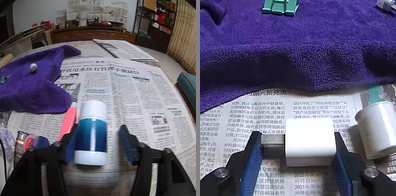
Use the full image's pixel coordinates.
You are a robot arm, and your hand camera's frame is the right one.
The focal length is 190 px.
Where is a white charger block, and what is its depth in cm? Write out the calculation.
Location: (309, 141)
Opposite edges: (285, 142), (335, 141)
Size in the image = √((335 − 285)² + (142 − 141)²) = 50 px
Actual size ≈ 2.8 cm
Distance = focal length × actual size ÷ size in the image = 190 × 2.8 ÷ 50 = 10.6 cm
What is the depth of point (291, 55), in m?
0.133
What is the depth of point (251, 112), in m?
0.142
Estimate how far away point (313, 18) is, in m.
0.218
